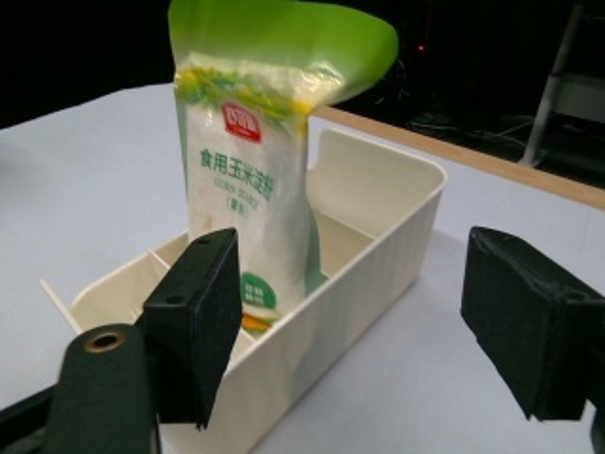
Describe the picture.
A green and white bag of corn starch stands in a cream-coloured plastic container on a pale table, with black gripper fingers in the foreground.
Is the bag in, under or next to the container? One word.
In
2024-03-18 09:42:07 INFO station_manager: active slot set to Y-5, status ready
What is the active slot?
Y-5
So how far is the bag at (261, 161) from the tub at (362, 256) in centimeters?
7.2
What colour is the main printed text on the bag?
Green
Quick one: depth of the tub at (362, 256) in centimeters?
21.8
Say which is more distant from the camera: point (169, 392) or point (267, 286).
point (267, 286)
